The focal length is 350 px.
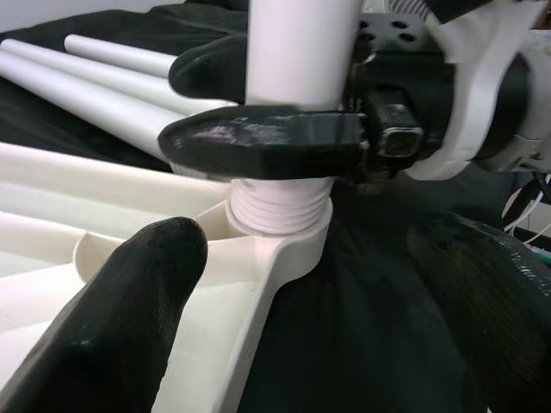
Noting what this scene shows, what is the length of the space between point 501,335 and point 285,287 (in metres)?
0.13

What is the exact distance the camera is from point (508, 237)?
0.07 metres

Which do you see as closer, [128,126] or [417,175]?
[417,175]

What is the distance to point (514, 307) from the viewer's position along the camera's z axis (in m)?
0.06

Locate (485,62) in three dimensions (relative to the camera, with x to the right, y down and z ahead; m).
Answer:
(0.062, -0.043, 0.104)

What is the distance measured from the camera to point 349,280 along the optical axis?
0.19 meters

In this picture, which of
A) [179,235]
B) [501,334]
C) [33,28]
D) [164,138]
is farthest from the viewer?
[33,28]

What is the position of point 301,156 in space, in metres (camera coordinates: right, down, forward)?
(0.007, -0.015, 0.104)

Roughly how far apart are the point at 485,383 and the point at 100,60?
0.42 m

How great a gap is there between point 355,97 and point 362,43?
0.058 ft

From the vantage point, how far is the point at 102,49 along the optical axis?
37.4 cm

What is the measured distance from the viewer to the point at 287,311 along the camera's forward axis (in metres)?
0.18

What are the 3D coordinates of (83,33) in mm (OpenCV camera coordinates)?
(-270, -241, 484)

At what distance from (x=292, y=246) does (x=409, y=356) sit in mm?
75

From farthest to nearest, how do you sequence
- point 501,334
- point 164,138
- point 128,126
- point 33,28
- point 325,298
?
point 33,28 → point 128,126 → point 325,298 → point 164,138 → point 501,334

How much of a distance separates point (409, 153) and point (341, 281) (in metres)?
0.10

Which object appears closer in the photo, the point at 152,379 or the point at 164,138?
the point at 152,379

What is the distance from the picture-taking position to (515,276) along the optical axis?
6.5cm

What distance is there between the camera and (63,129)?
11.17 inches

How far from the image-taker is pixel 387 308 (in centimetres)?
18.0

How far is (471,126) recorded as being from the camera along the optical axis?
0.374 feet

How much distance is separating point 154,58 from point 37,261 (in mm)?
230

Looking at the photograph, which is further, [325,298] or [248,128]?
[325,298]
